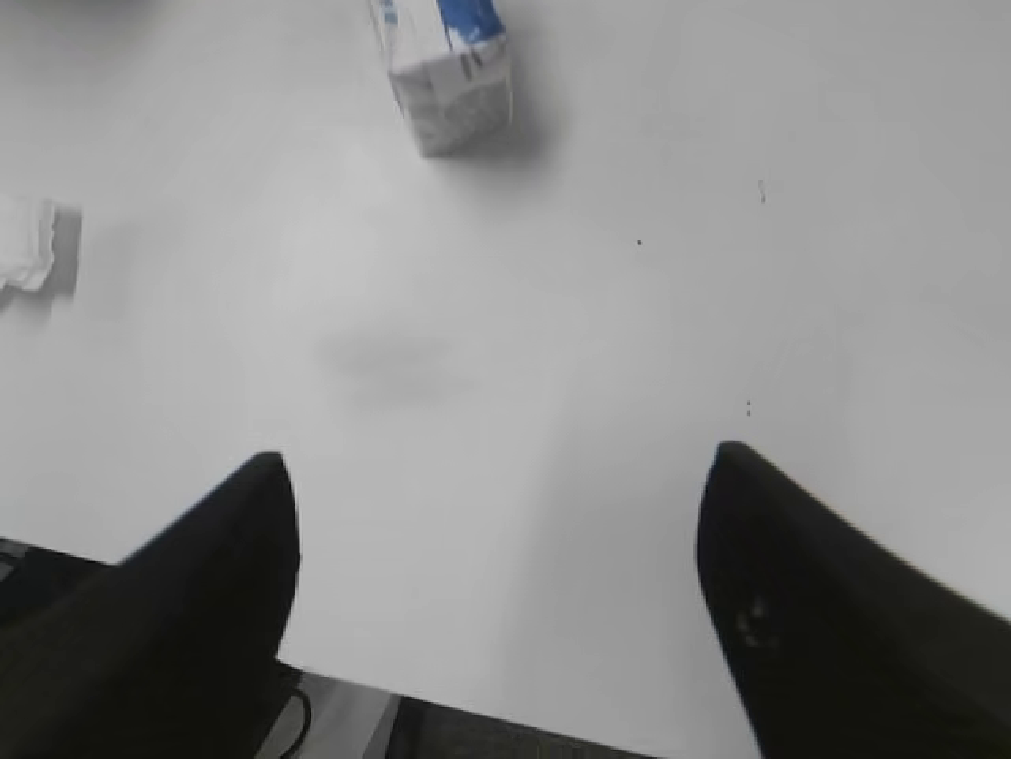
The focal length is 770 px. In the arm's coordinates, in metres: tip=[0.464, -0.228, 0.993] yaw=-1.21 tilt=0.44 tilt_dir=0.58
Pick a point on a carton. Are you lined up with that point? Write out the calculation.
Carton: pixel (449, 64)
Where the gripper would land: (542, 412)
Gap right in the image ≈ -0.022 m
Gap up in the image ≈ 0.106 m
Image right, in the arm's axes = (cos(yaw), sin(yaw)) = (cos(-1.21), sin(-1.21)) = (0.353, -0.936)
Image up, in the arm's axes = (-sin(yaw), cos(yaw)) = (0.936, 0.353)
Move = gap right × image right + gap up × image up = -0.022 × (0.353, -0.936) + 0.106 × (0.936, 0.353) = (0.091, 0.058) m
New position = tip + move = (0.464, -0.228) + (0.091, 0.058) = (0.555, -0.170) m
Length of the move = √(0.091² + 0.058²) = 0.108 m
Lined up (within 0.02 m)? 0.108 ≥ 0.02, so no
